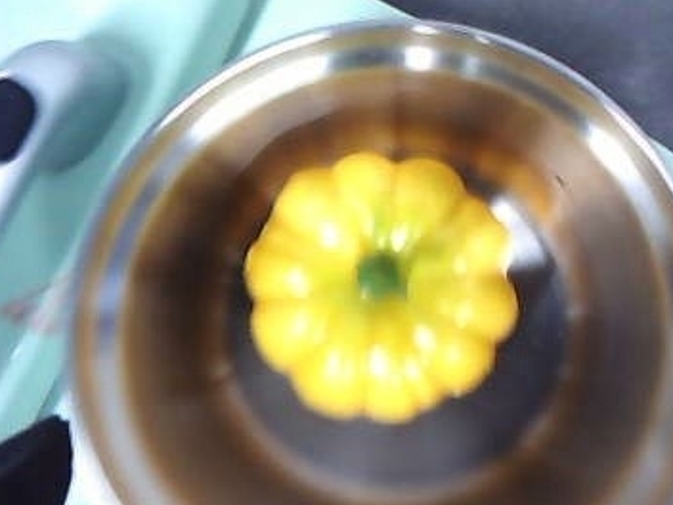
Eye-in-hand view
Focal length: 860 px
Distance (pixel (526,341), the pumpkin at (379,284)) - 4 centimetres
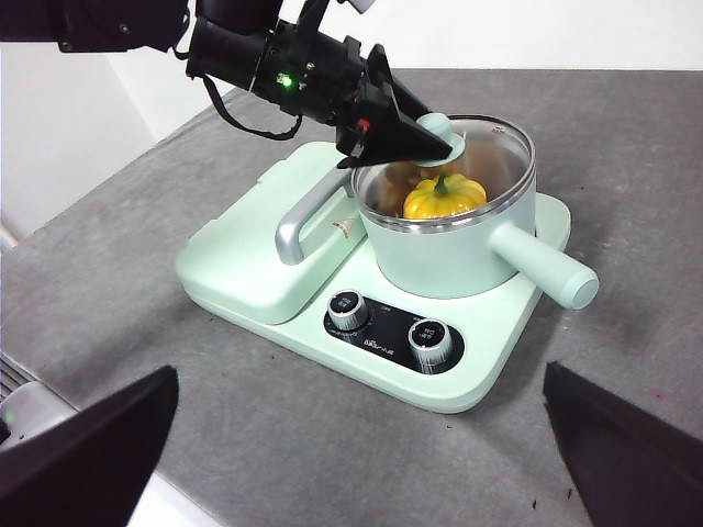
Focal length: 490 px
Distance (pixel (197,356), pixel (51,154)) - 116 centimetres
